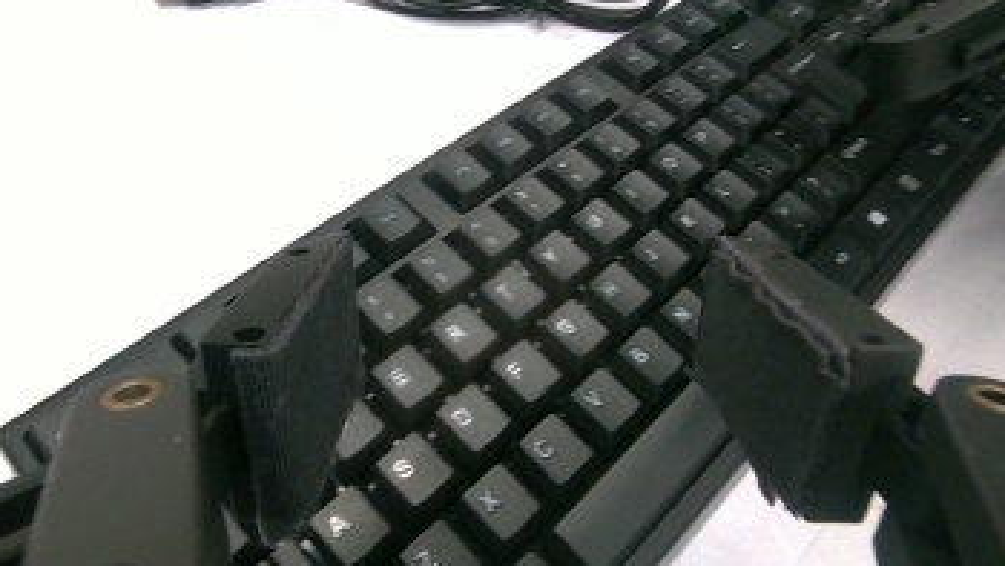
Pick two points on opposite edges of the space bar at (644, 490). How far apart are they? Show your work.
Actual span ≈ 1.6 cm
Opposite edges: (615, 462), (665, 509)
Span in the image = sqrt((665 - 615)^2 + (509 - 462)^2) = 69 px
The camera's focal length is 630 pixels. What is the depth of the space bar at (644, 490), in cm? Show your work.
Depth = focal length * actual span / span in the image = 630 * 1.6 / 69 = 14.6 cm
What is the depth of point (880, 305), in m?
0.206
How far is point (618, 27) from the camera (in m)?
0.268
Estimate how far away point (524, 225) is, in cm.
18.5
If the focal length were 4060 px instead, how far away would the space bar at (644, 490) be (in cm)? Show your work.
Depth = focal length * actual span / span in the image = 4060 * 1.6 / 69 = 94.1 cm
